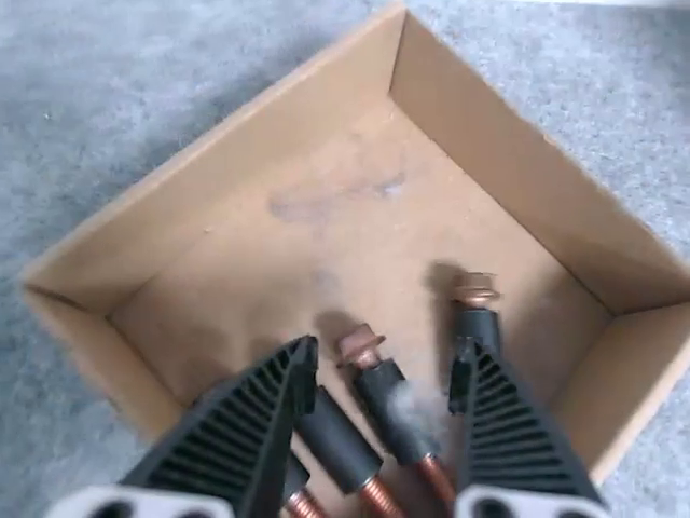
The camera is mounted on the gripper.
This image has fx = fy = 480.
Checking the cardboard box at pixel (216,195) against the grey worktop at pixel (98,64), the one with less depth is the cardboard box.
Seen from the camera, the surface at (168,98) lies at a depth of 8 inches.
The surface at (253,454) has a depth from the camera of 4 inches.
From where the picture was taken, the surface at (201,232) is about 8 inches away.
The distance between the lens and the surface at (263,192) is 8 inches.
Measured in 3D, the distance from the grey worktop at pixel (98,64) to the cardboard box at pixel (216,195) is 4 inches.
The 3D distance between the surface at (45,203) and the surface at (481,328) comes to 7 inches.
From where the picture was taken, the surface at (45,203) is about 8 inches away.
